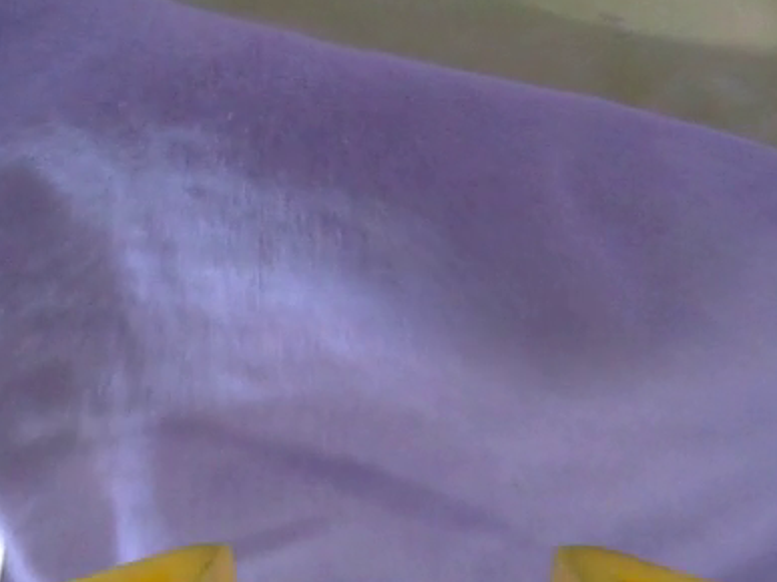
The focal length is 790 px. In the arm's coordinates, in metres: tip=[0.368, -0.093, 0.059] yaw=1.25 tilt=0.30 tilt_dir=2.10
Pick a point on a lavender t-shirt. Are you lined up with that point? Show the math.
Lavender t-shirt: pixel (442, 310)
Spot straight below the gripper: (353, 426)
Offset right in the image ≈ 0.014 m
Offset up in the image ≈ 0.018 m
Image right, in the arm's axes = (cos(yaw), sin(yaw)) = (cos(1.25), sin(1.25)) = (0.315, 0.949)
Image up, in the arm's axes = (-sin(yaw), cos(yaw)) = (-0.949, 0.315)
Move = offset right · image right + offset up · image up = 0.014 · (0.315, 0.949) + 0.018 · (-0.949, 0.315) = (-0.013, 0.019) m
New position = tip + move = (0.368, -0.093) + (-0.013, 0.019) = (0.355, -0.074) m
Distance to move = √((-0.013)² + 0.019²) = 0.023 m
Lined up (within 0.02 m)? 0.023 ≥ 0.02, so no
